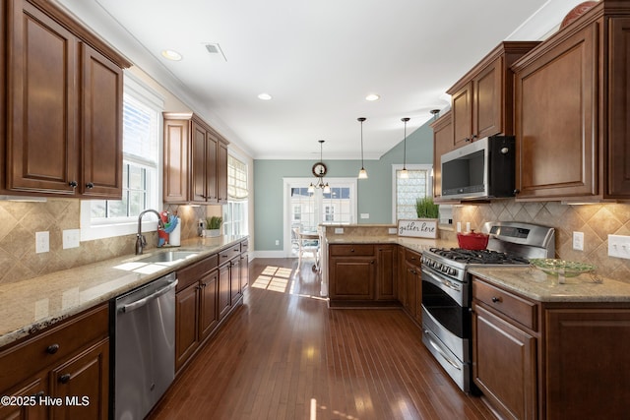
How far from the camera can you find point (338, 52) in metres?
2.70

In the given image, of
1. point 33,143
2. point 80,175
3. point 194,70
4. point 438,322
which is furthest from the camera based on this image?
point 194,70

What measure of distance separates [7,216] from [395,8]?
9.04 feet

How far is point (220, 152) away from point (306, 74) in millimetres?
1682

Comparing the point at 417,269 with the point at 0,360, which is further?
the point at 417,269

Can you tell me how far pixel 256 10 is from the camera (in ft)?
6.95

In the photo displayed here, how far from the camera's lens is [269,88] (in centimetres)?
349

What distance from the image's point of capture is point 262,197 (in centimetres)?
753

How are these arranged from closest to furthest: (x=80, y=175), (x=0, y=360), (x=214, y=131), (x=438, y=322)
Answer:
(x=0, y=360)
(x=80, y=175)
(x=438, y=322)
(x=214, y=131)

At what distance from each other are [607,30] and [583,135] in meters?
0.50

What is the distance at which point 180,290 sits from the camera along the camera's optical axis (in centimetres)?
214

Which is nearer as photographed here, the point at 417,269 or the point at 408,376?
the point at 408,376

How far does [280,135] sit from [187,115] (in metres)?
2.77

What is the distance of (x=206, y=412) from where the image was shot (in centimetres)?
184

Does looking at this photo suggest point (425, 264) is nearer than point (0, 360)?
No

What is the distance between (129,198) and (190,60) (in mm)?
1452

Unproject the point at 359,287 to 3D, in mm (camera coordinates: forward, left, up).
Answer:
(3650, -566, -982)

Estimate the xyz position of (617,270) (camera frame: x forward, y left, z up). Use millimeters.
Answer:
(1660, -1738, -345)

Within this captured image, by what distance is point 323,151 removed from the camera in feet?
24.0

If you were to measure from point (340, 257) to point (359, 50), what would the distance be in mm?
2295

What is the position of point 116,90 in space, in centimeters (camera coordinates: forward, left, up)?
(194, 133, 81)

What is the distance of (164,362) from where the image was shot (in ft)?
6.26

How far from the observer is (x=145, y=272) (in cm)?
181
